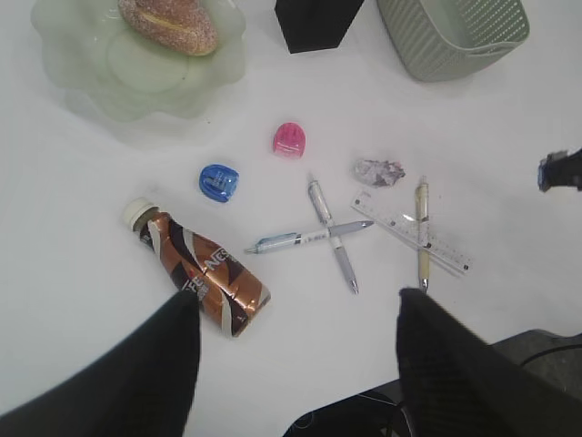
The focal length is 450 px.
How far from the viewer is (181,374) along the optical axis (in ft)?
0.336

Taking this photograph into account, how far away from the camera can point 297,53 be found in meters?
0.588

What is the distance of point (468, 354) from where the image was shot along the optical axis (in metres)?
0.085

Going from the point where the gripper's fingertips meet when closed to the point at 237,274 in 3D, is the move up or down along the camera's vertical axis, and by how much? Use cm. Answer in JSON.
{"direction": "down", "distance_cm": 3.6}

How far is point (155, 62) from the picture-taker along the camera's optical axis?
1.725 ft

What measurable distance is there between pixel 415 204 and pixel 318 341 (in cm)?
21.1

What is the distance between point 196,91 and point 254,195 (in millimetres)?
139

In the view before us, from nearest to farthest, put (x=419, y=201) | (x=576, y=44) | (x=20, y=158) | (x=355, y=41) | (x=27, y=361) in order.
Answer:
(x=27, y=361)
(x=20, y=158)
(x=419, y=201)
(x=355, y=41)
(x=576, y=44)

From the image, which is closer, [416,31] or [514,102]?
[416,31]

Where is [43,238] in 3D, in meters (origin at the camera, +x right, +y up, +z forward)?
(-0.243, -0.035, 0.440)

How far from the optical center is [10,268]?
1.393 ft

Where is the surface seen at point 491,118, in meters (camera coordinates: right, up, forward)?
(0.283, 0.119, 0.640)

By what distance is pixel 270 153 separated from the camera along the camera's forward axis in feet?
1.749

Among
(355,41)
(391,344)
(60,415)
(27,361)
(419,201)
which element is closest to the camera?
(60,415)

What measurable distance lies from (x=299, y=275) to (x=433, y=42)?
12.87 inches

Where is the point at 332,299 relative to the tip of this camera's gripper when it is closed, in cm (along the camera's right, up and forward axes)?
(4.3, -7.6, 37.8)

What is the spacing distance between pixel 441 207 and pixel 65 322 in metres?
0.443

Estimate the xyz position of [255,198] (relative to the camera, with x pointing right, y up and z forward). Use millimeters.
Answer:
(-42, 5, 511)

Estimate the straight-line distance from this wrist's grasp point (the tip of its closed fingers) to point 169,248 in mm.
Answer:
328

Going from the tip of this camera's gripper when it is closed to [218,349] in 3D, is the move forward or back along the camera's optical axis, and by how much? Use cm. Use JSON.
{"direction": "forward", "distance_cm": 33.0}

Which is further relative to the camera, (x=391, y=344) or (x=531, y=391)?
(x=391, y=344)

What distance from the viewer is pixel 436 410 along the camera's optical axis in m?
0.094

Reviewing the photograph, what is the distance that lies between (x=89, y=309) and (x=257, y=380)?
0.178 metres

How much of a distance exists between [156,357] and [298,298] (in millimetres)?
410

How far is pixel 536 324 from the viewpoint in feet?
1.827

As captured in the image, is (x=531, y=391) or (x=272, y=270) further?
(x=272, y=270)

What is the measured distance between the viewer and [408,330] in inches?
4.28
